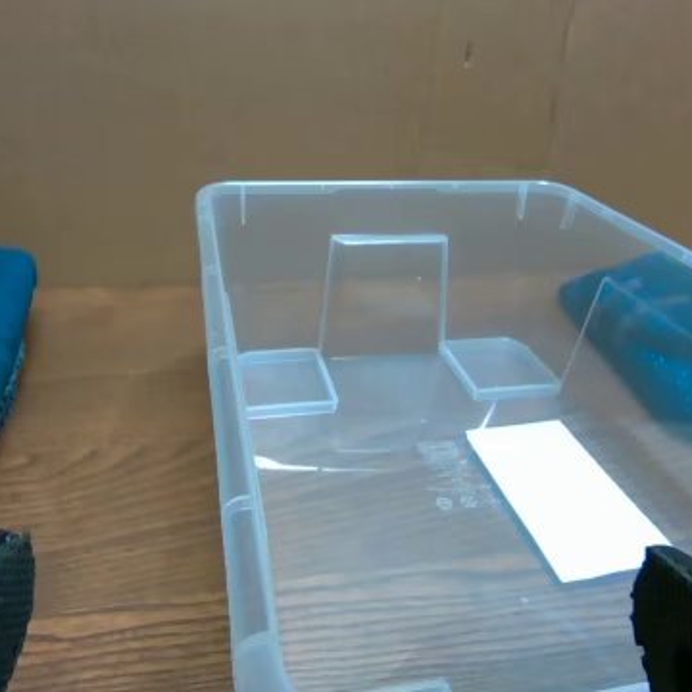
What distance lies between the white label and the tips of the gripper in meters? 0.291
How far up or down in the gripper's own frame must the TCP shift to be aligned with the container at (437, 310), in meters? down 0.116
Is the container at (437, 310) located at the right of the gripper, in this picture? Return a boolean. True
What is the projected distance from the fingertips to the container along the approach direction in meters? 0.379
